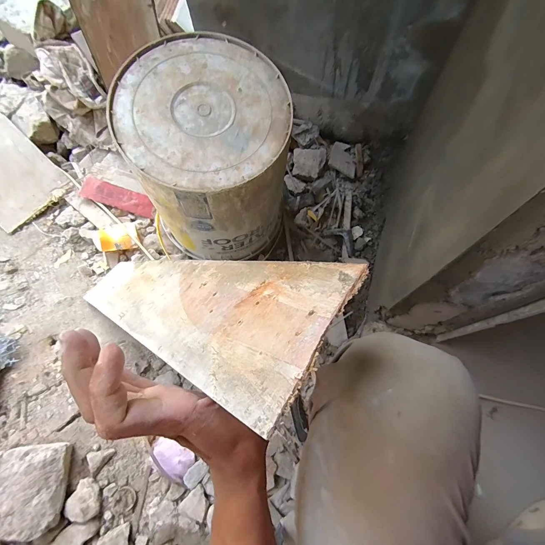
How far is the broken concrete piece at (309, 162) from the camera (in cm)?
80.0
